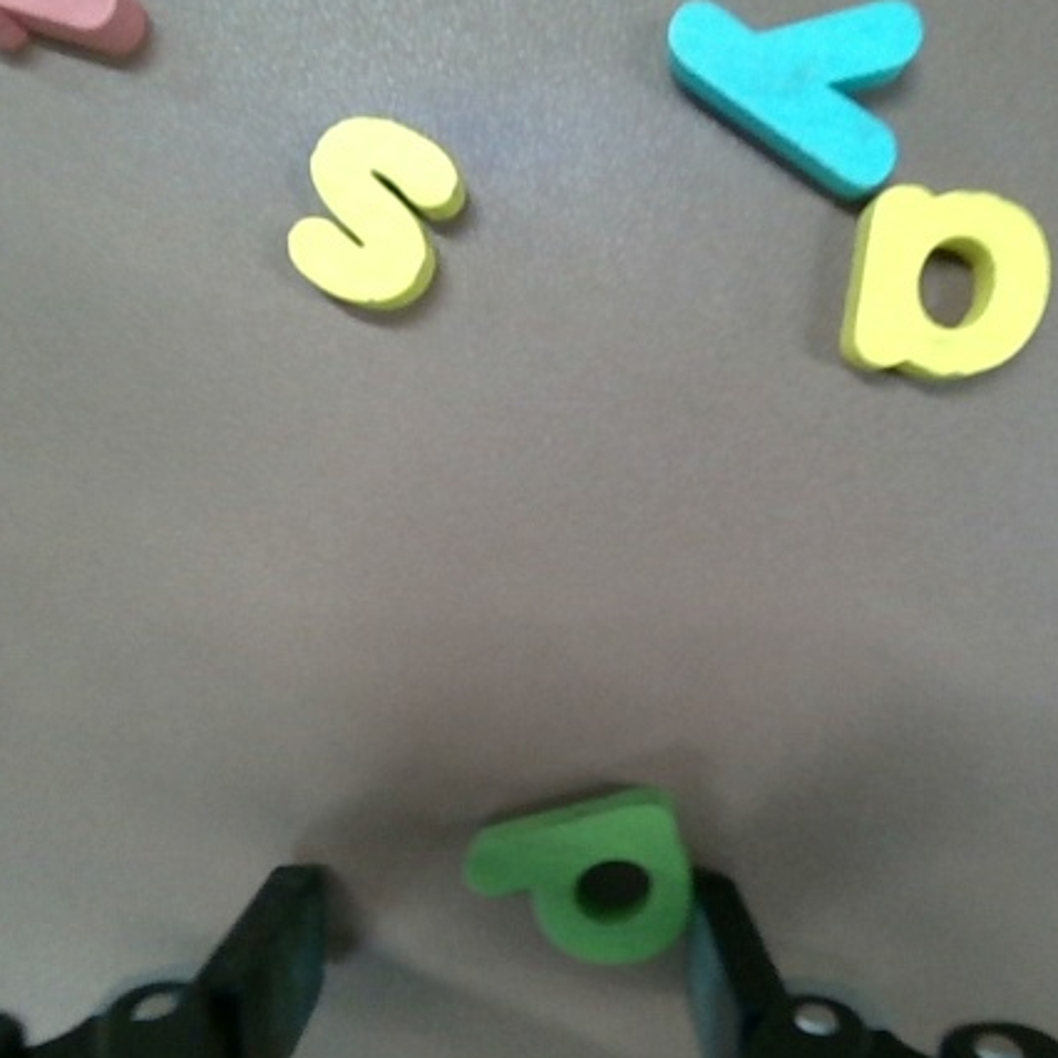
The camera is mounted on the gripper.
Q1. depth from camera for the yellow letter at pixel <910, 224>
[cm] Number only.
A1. 12.9

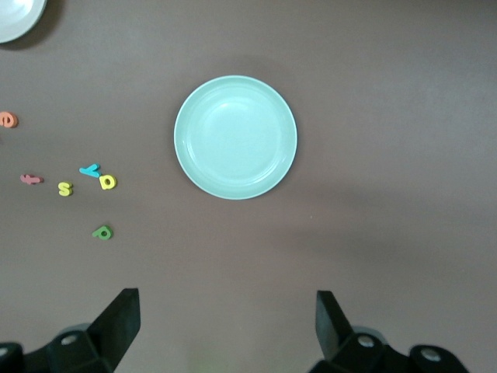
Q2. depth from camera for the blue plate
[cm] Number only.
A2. 50.2

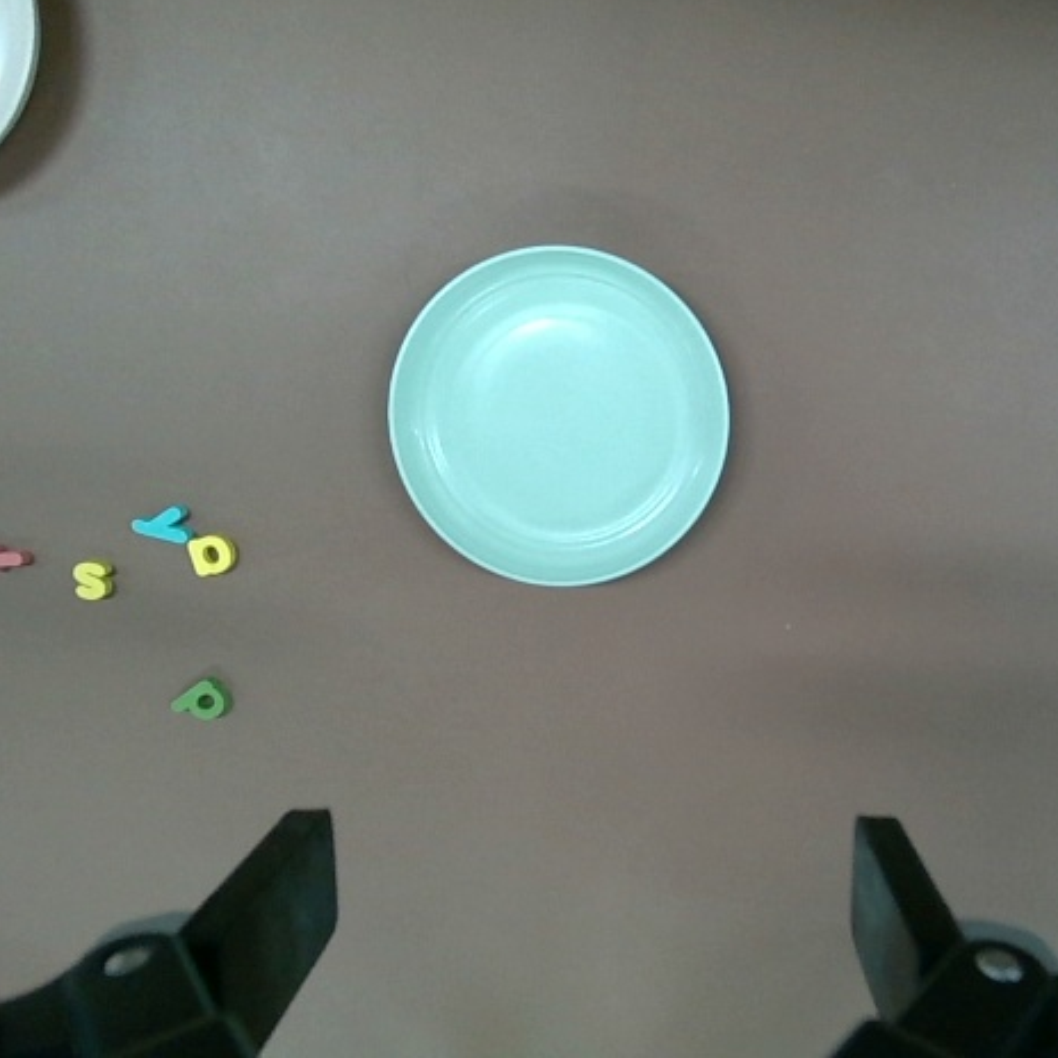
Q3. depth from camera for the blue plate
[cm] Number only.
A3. 53.5

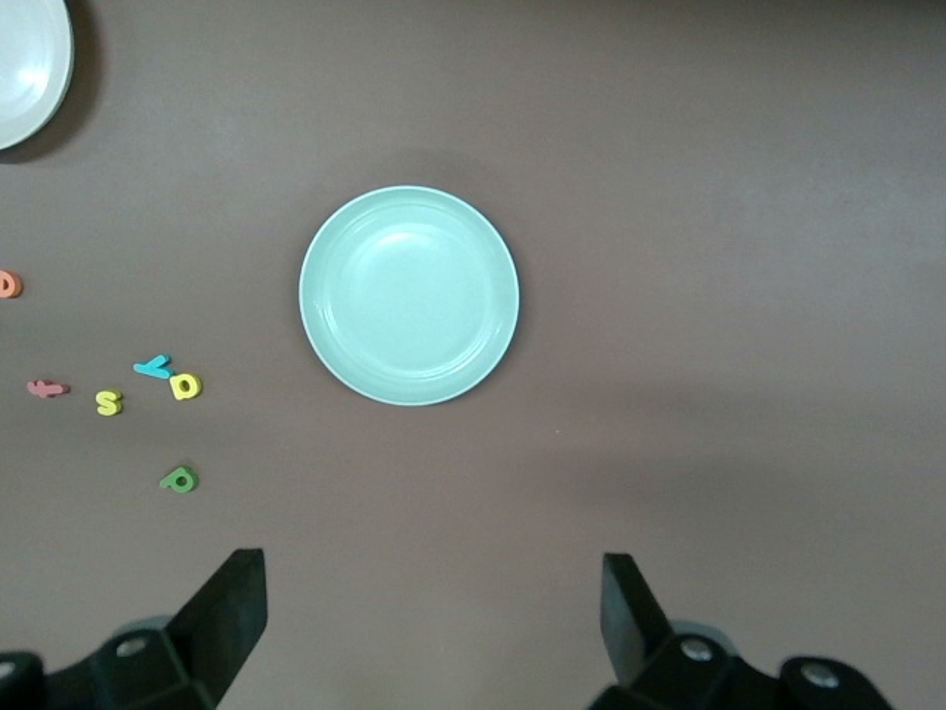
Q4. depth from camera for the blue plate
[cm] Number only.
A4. 53.6

